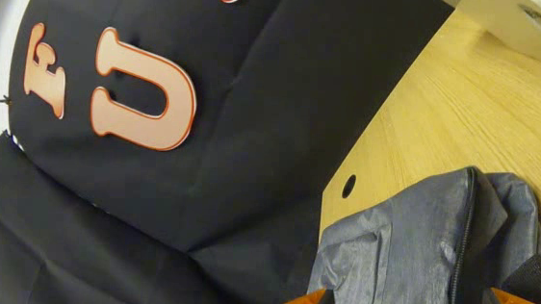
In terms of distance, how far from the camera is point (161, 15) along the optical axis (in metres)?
0.62

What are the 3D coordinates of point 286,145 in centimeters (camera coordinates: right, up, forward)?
(3.9, 1.7, 76.6)

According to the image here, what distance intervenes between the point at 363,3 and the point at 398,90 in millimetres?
233

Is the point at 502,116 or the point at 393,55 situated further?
the point at 393,55

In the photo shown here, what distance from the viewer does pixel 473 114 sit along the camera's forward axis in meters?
0.33

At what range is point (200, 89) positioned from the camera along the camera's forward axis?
0.71m

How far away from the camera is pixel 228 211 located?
914 millimetres

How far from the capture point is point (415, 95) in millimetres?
519

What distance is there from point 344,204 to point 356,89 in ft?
0.95

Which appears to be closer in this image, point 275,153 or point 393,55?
point 393,55

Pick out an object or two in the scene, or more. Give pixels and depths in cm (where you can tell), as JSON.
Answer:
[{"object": "grey schoolbag", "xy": [413, 285]}, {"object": "black cloth wall", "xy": [248, 132], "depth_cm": 75.8}]

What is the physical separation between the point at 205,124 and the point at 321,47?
34.2 cm

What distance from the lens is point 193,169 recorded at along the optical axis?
843 millimetres

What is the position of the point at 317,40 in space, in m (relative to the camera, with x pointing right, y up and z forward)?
(0.081, 0.265, 0.612)

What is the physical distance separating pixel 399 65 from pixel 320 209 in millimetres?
501

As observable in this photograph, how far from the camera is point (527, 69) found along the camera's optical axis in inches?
9.84

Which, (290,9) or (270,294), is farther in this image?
(270,294)

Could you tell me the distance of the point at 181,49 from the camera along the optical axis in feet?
2.17
